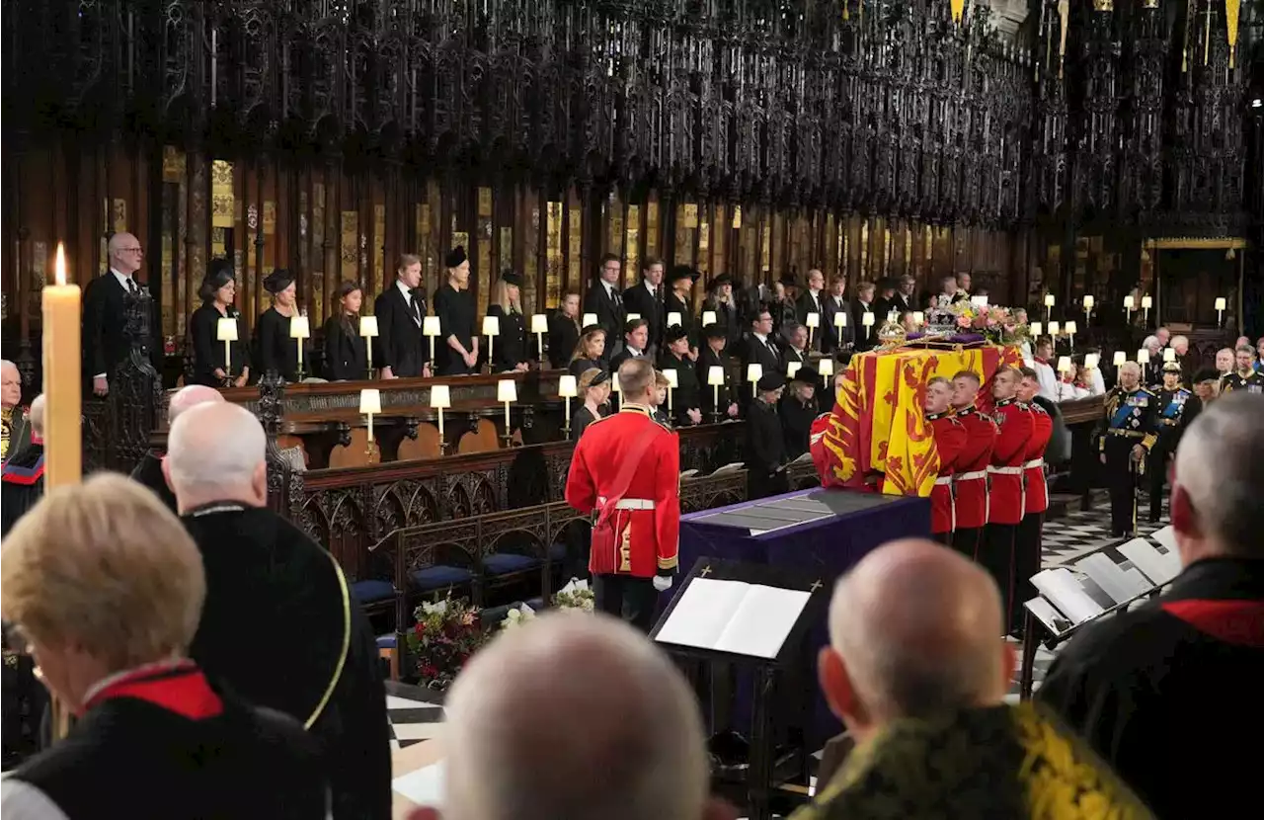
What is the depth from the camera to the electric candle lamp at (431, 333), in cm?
1318.0
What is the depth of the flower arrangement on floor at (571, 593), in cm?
900.0
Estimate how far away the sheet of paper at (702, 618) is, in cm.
571.1
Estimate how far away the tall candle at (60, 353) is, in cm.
216.6
